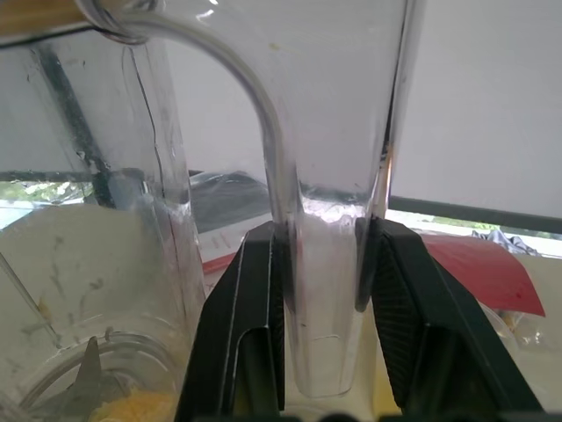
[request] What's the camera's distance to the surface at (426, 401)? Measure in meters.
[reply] The surface at (426, 401) has a depth from the camera of 0.064 m.
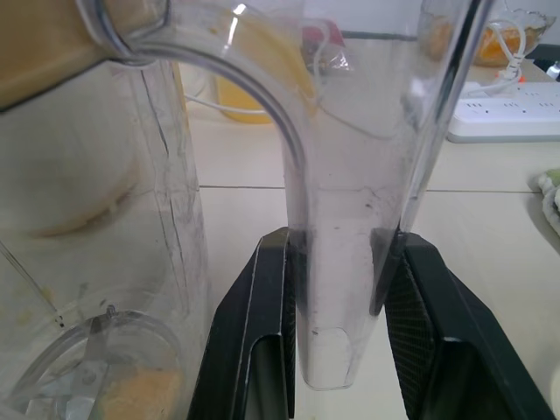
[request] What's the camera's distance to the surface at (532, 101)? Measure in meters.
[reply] The surface at (532, 101) has a depth from the camera of 0.373 m.
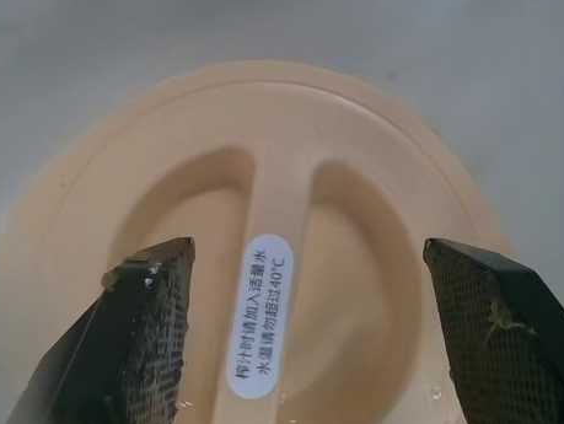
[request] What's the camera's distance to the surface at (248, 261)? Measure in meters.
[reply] The surface at (248, 261) has a depth from the camera of 0.113 m.
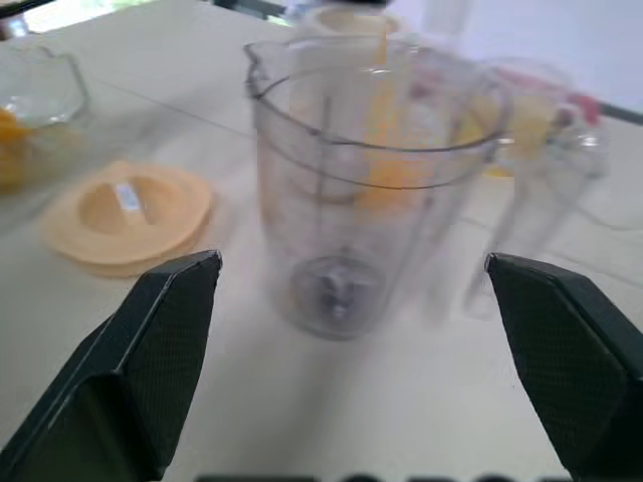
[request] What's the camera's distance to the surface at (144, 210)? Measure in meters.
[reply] The surface at (144, 210) has a depth from the camera of 0.344 m.
